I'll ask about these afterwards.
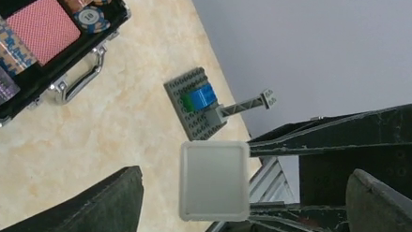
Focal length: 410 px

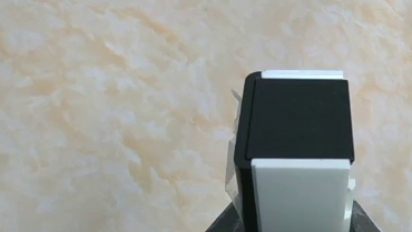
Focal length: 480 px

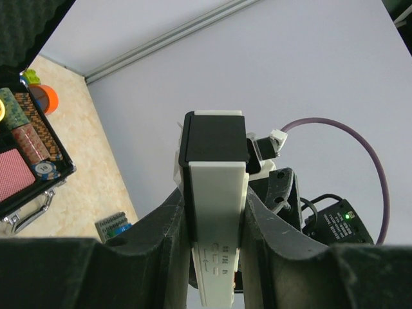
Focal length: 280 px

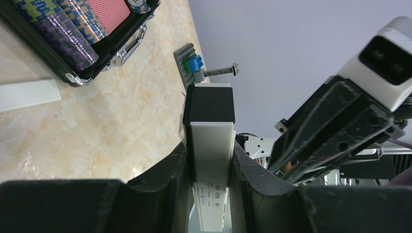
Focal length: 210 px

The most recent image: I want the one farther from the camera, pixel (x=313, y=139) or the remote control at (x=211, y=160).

Pixel (x=313, y=139) is the more distant one.

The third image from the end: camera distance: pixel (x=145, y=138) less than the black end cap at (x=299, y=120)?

No.

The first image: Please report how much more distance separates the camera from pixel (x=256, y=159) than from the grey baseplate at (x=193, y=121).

By about 16.8cm.

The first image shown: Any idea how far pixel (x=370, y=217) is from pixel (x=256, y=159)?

I get 81.1cm.

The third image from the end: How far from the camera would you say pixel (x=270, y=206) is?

Looks like 9.6cm.

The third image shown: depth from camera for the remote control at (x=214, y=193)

Roughly 9.8cm.

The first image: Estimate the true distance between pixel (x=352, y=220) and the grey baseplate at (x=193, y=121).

It comes to 62.3cm.

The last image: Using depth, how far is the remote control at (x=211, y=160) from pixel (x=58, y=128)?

I get 25.8cm.

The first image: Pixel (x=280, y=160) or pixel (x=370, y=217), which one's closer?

I'd say pixel (x=370, y=217).

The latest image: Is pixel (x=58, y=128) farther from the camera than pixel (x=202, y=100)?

Yes.

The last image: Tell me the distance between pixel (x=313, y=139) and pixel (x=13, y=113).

Close to 31.8cm.

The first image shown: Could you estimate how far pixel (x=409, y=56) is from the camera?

The depth is 77.1cm.

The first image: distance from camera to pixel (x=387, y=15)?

Roughly 76.9cm from the viewpoint.

